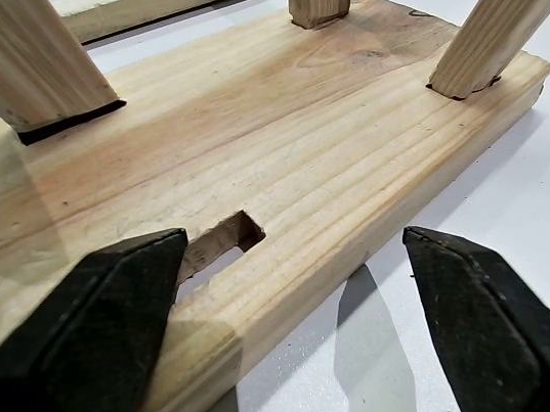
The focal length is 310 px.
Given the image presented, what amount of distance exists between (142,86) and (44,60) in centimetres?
4.3

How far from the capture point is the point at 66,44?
131mm

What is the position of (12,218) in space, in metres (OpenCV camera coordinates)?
(-0.094, 0.005, 0.114)

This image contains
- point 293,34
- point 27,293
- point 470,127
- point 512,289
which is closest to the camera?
point 512,289

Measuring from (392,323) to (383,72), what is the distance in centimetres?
12.9

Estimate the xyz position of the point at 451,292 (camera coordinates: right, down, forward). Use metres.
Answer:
(0.042, 0.021, 0.072)

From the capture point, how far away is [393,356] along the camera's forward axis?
10.3 centimetres

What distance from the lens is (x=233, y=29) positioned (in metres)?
0.20

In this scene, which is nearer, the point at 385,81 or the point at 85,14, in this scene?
the point at 385,81

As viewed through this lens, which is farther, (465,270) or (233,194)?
(233,194)

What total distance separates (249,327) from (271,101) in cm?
11.0

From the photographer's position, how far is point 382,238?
0.13 m

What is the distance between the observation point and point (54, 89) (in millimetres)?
137

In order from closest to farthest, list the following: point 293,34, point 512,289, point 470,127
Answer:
point 512,289 → point 470,127 → point 293,34

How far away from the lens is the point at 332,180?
0.12m

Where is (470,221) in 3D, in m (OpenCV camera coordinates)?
(0.089, 0.007, 0.140)

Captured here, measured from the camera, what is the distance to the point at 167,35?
0.25m

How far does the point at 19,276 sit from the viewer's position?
0.10m

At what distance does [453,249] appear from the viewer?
74mm

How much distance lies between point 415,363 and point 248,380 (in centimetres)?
5.6

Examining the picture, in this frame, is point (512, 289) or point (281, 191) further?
point (281, 191)

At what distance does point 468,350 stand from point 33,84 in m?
0.17

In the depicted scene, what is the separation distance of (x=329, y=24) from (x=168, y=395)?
217 mm
